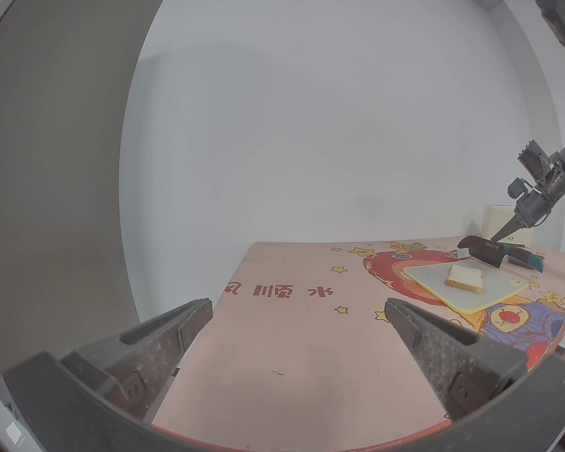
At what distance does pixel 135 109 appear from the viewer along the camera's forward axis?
546 mm

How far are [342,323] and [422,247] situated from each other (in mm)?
510

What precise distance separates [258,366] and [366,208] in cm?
60.2

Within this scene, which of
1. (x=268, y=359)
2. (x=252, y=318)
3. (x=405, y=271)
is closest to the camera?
(x=268, y=359)

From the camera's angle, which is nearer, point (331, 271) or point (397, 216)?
point (331, 271)

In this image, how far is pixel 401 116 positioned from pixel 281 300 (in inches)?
30.51

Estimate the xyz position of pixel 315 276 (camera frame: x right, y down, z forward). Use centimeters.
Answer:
(6.7, 10.6, 37.6)

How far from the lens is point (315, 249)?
557 millimetres

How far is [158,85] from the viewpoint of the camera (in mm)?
533

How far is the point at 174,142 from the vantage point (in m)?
0.576

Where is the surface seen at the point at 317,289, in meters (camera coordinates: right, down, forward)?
(0.062, 0.116, 0.321)

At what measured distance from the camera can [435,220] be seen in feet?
2.086

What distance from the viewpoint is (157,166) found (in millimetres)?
588

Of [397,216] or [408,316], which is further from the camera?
[397,216]

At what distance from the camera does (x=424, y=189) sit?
61.6 centimetres

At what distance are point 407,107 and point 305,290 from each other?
79.0 cm

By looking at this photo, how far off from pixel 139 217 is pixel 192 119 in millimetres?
421

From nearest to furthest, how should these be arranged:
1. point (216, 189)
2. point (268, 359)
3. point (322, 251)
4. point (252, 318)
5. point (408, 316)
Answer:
point (408, 316) → point (268, 359) → point (252, 318) → point (322, 251) → point (216, 189)

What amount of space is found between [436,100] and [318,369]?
1028 millimetres

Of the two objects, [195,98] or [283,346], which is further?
[195,98]

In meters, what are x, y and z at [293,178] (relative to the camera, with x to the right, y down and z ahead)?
(0.037, -0.160, 0.607)

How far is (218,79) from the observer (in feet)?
1.772

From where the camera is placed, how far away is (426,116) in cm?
56.4
